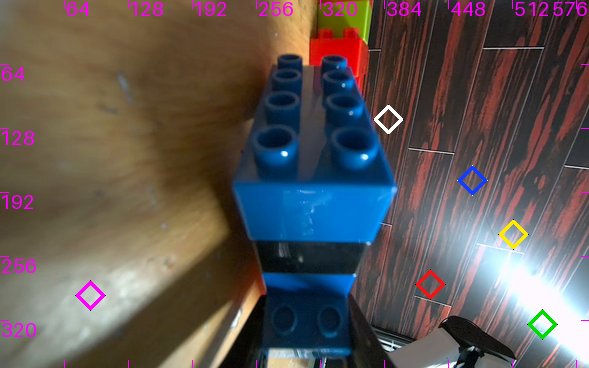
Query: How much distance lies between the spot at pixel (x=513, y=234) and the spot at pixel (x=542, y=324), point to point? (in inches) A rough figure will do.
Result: 11 inches
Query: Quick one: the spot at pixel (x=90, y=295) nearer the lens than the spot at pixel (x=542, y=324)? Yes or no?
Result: yes
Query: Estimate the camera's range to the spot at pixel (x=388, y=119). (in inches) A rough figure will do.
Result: 22 inches
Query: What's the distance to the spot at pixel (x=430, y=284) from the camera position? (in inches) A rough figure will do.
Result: 25 inches
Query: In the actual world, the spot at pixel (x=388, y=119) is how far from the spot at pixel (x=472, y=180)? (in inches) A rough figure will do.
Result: 10 inches
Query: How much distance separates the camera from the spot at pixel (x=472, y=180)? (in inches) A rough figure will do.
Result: 21 inches
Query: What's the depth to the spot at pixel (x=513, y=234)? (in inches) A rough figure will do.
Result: 21 inches
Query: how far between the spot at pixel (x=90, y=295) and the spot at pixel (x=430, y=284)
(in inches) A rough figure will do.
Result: 31 inches
